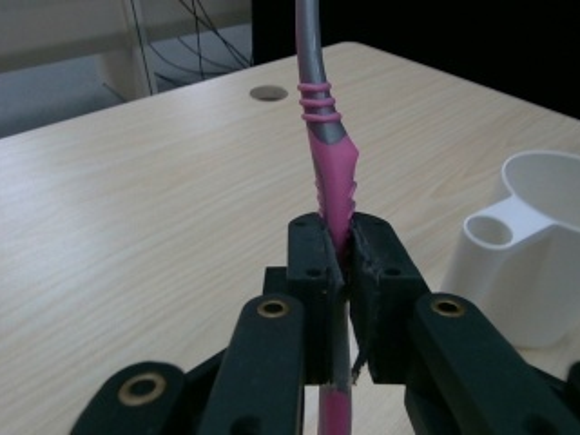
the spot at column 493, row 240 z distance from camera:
0.179m
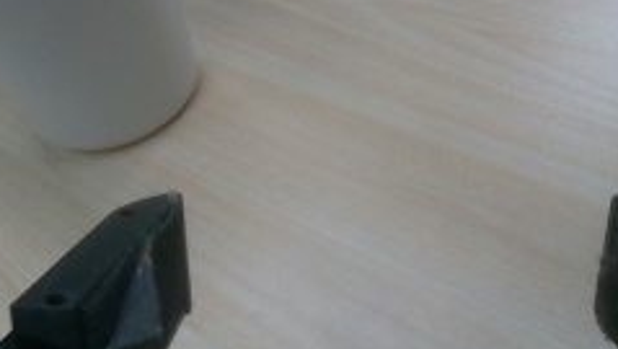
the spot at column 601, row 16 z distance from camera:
0.225m
